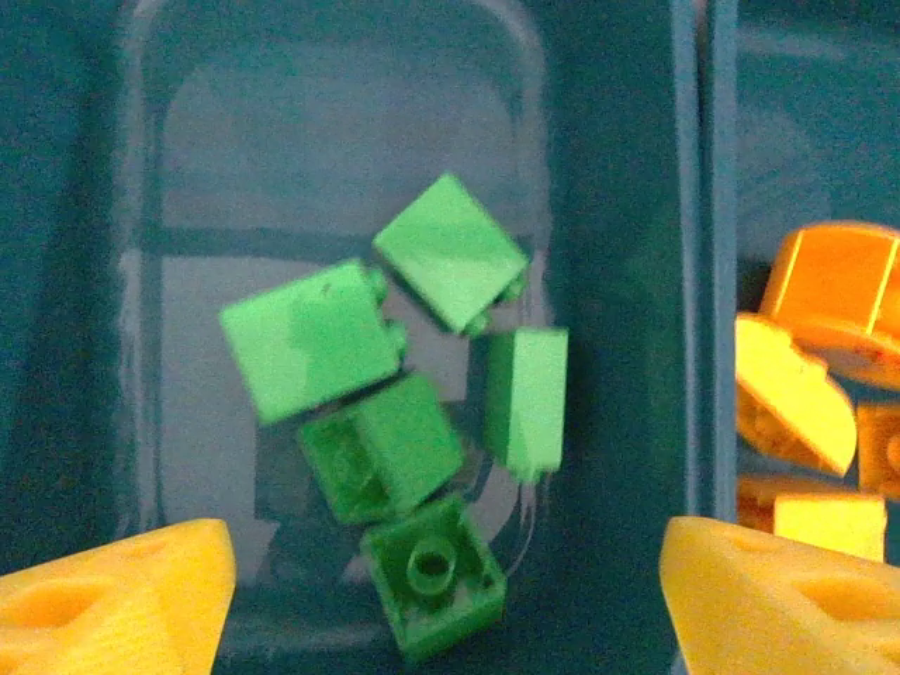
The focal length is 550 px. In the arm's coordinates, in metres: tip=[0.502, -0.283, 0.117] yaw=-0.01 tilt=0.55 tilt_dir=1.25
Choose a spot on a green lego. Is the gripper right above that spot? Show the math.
Green lego: at (445, 245)
Going straight down, the gripper lands at: (406, 484)
Error right in the picture ≈ 0.013 m
Error up in the picture ≈ 0.067 m
Picture right, in the arm's axes = (cos(yaw), sin(yaw)) = (cos(-0.01), sin(-0.01)) = (1.000, -0.010)
Picture up, in the arm's axes = (-sin(yaw), cos(yaw)) = (0.010, 1.000)
Move = error right × picture right + error up × picture up = 0.013 × (1.000, -0.010) + 0.067 × (0.010, 1.000) = (0.014, 0.067) m
New position = tip + move = (0.502, -0.283) + (0.014, 0.067) = (0.516, -0.216) m
Distance to move = √(0.014² + 0.067²) = 0.068 m
Lined up (within 0.02 m)? 0.068 ≥ 0.02, so no
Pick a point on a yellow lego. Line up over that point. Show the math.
Yellow lego: at (795, 414)
Going straight down, the gripper lands at: (406, 484)
Error right in the picture ≈ 0.112 m
Error up in the picture ≈ 0.017 m
Picture right, in the arm's axes = (cos(yaw), sin(yaw)) = (cos(-0.01), sin(-0.01)) = (1.000, -0.010)
Picture up, in the arm's axes = (-sin(yaw), cos(yaw)) = (0.010, 1.000)
Move = error right × picture right + error up × picture up = 0.112 × (1.000, -0.010) + 0.017 × (0.010, 1.000) = (0.112, 0.016) m
New position = tip + move = (0.502, -0.283) + (0.112, 0.016) = (0.614, -0.267) m
Distance to move = √(0.112² + 0.016²) = 0.113 m
Already lined up (within 0.02 m)? 0.113 ≥ 0.02, so no
